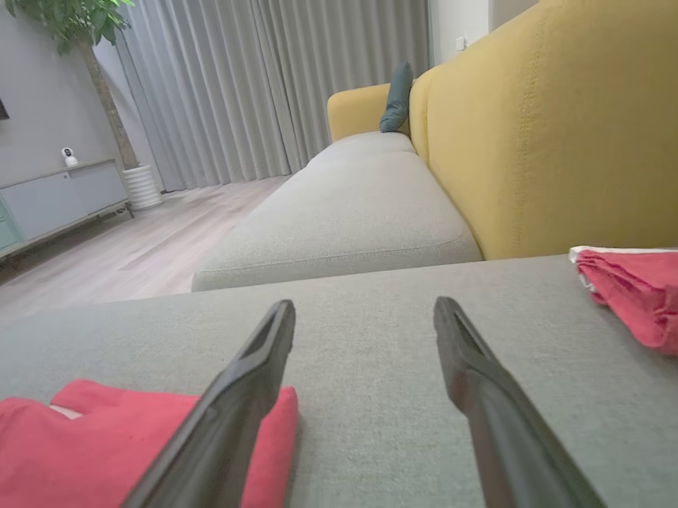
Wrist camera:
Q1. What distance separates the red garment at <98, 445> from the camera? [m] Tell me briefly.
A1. Relative to the camera, the red garment at <98, 445> sits at a depth of 0.188m.

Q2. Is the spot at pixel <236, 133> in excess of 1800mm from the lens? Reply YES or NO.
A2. YES

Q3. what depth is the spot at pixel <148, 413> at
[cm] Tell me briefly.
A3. From the lens, the spot at pixel <148, 413> is about 22.9cm away.

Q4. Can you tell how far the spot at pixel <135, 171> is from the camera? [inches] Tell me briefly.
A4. The spot at pixel <135, 171> has a depth from the camera of 128.1in.

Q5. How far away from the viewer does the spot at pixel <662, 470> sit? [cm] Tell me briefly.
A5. In this image, the depth of the spot at pixel <662, 470> is roughly 15.5cm.

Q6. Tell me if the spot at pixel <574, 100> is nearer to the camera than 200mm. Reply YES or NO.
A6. NO

